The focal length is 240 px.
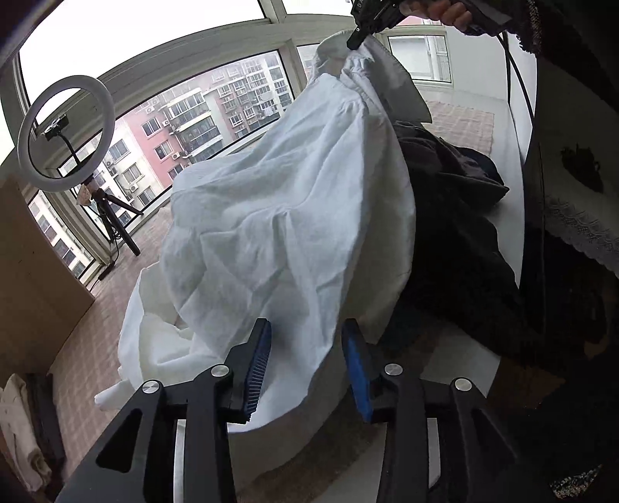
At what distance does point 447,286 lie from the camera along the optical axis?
0.587 ft

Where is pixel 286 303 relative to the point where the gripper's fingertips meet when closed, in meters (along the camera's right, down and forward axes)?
(-0.009, -0.015, -0.017)

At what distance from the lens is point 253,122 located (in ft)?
2.392

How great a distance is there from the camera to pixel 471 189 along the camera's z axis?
0.230m

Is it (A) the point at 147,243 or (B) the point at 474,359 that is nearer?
(B) the point at 474,359

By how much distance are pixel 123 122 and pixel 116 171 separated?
13.9cm

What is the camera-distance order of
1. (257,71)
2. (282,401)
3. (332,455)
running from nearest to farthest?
(282,401), (332,455), (257,71)

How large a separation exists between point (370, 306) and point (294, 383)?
0.176 feet

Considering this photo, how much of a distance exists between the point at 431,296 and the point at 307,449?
6.54 inches

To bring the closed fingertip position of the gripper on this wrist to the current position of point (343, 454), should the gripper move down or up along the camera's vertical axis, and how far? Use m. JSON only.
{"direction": "down", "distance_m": 0.121}

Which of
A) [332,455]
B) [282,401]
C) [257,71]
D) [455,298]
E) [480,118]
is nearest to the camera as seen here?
[282,401]

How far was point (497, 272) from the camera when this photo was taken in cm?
16.3

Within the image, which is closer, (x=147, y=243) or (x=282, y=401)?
(x=282, y=401)

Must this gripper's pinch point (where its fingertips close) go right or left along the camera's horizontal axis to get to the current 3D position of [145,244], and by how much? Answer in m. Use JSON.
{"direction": "left", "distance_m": 0.376}

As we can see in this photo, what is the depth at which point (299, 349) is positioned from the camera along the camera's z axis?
0.107 m

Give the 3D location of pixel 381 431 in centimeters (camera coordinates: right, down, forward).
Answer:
(6.2, 13.8, 15.0)

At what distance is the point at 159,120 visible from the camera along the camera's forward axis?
496 mm

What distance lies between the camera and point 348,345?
0.307 ft

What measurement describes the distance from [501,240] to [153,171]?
0.797 meters

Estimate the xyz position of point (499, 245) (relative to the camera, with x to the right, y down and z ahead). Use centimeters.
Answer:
(24.3, -2.0, 22.5)

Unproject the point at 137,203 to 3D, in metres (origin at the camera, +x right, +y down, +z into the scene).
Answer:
(-0.483, -0.167, 0.550)

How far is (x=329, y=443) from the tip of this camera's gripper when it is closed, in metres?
0.118

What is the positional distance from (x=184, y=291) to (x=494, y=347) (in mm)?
244

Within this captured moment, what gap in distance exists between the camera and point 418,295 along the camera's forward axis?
181 mm

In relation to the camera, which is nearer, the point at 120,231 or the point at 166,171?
the point at 120,231

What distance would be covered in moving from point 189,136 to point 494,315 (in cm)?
79.5

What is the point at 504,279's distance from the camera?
0.159m
